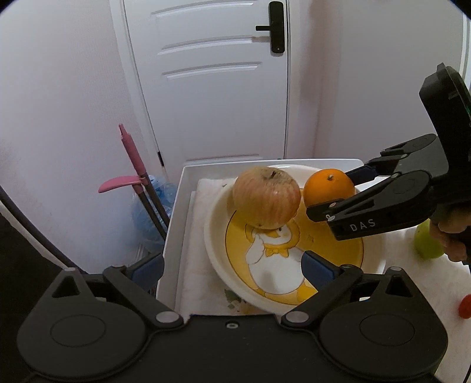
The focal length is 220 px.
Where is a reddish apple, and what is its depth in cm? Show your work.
Position in the image: (266, 198)
Edge pixels: (232, 186), (298, 209)
Size in the image = √((298 - 232)² + (209 - 186)²) = 70 px
Actual size ≈ 7.2 cm
Distance from the camera = focal length × actual size / size in the image = 220 × 7.2 / 70 = 22.6 cm
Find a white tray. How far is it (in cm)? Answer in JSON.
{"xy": [181, 212], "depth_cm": 25.5}
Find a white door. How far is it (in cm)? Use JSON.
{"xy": [223, 88], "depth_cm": 100.7}
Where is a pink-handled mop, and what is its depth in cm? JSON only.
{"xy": [133, 153], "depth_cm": 37.9}
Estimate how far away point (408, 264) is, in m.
0.201
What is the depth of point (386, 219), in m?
0.116
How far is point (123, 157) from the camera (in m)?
0.959
